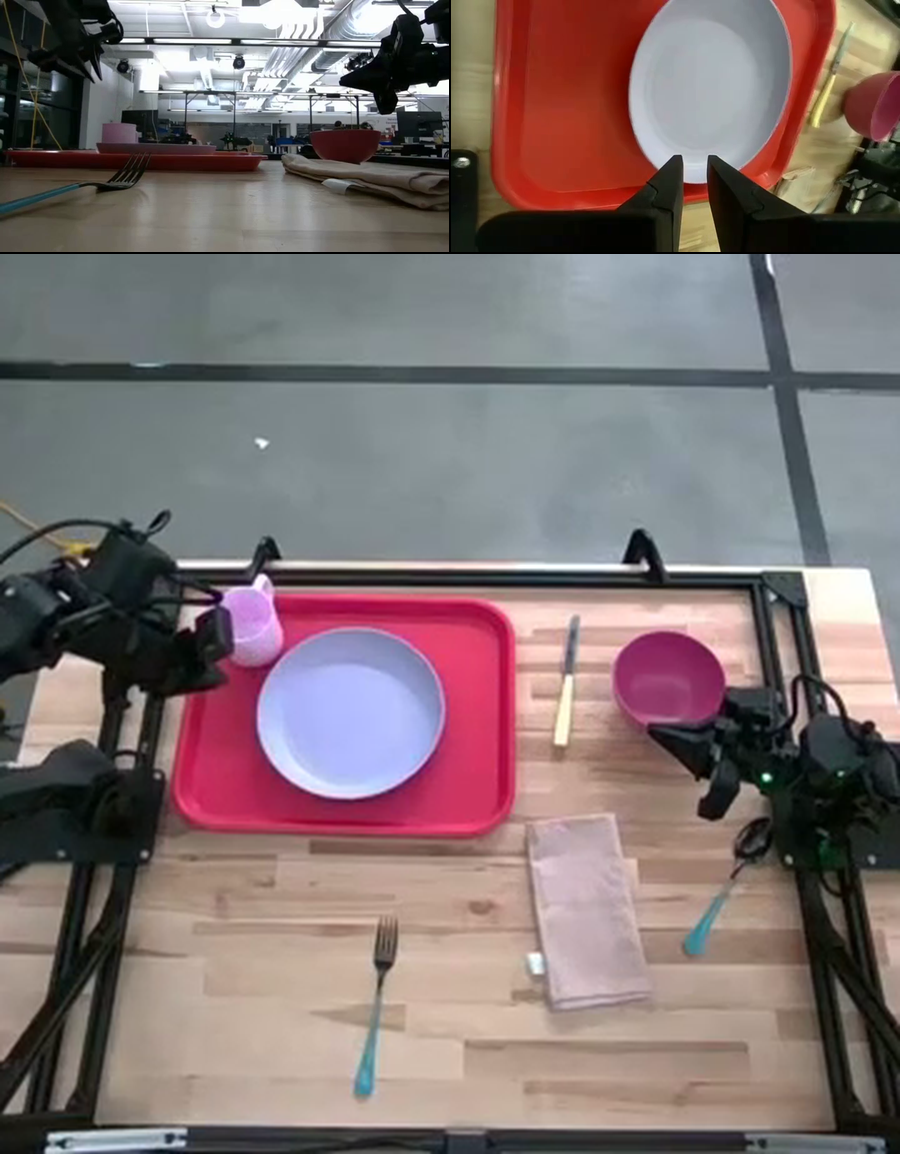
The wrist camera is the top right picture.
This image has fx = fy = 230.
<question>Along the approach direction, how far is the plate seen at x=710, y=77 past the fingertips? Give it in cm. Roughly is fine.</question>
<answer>22 cm from the fingertips.</answer>
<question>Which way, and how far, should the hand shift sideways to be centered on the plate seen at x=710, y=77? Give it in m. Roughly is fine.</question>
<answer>I'd say 0.03 m to the right.</answer>
